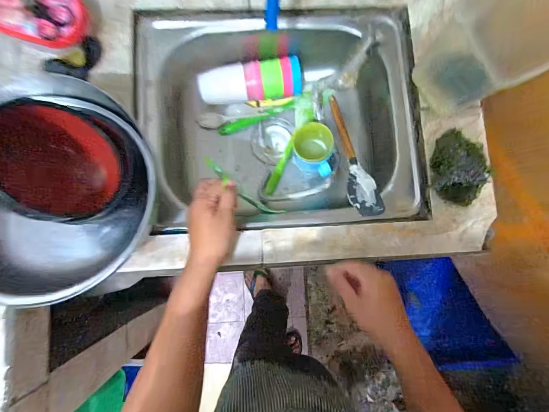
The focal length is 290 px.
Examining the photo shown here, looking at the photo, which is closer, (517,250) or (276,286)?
(517,250)

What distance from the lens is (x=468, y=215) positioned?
0.493 m

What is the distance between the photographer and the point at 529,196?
686mm

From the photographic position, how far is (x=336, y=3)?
0.546 metres

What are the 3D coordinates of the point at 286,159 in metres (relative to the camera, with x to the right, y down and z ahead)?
(0.027, -0.102, 0.643)

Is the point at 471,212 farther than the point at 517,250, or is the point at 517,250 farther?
the point at 517,250

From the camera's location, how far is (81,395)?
2.011 feet

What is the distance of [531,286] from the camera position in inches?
28.41

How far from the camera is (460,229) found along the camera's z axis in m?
0.490

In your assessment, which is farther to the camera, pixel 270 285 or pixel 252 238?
pixel 270 285

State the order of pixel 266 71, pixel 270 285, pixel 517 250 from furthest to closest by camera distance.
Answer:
1. pixel 270 285
2. pixel 517 250
3. pixel 266 71

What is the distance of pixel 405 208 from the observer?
507mm

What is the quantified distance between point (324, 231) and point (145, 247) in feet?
0.934

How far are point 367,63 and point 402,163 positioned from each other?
22.2cm

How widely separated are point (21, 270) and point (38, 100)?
0.233 meters

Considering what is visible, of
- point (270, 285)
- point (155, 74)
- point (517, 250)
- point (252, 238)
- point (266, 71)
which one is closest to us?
point (252, 238)

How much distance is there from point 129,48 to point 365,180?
47.3 cm

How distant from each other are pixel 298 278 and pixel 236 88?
864mm

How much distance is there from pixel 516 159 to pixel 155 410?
86.2 cm

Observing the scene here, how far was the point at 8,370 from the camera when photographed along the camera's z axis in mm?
454

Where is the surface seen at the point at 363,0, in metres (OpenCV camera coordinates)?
(0.163, -0.376, 0.537)

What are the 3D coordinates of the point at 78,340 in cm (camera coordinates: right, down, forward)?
(-41.5, 28.5, 62.2)

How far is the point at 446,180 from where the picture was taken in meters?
0.461
